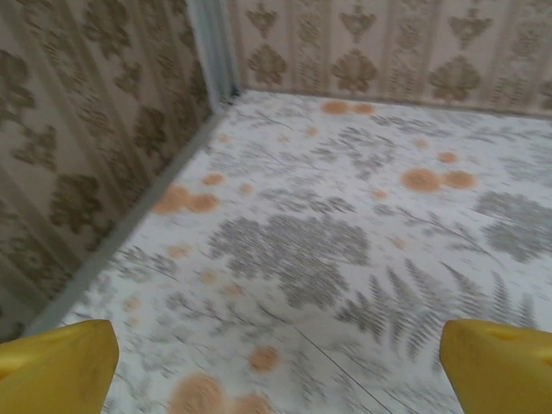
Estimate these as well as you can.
Would the surface at x=20, y=320 be more than 90 centimeters from the camera in this shot? Return JSON. Answer: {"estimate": false}
So is the surface at x=113, y=148 further from the camera than 20 centimeters, would you say? Return JSON. Answer: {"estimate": true}
Guess how far the surface at x=309, y=63 is from the lens. Use cm. Return JSON. Answer: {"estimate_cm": 54.5}
Farther one, the surface at x=15, y=140 or the surface at x=477, y=15? Return JSON. Answer: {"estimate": "surface at x=477, y=15"}
Please tell me the depth of the surface at x=142, y=18 as seen from the camera. Use cm. Return JSON. Answer: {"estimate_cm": 43.0}
How far is it from the surface at x=113, y=148 over to the surface at x=477, y=15? Use cm. Return JSON. Answer: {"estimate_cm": 47.1}
What depth does the camera see the surface at x=390, y=115 at? Use cm. Return JSON. Answer: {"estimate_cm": 48.1}
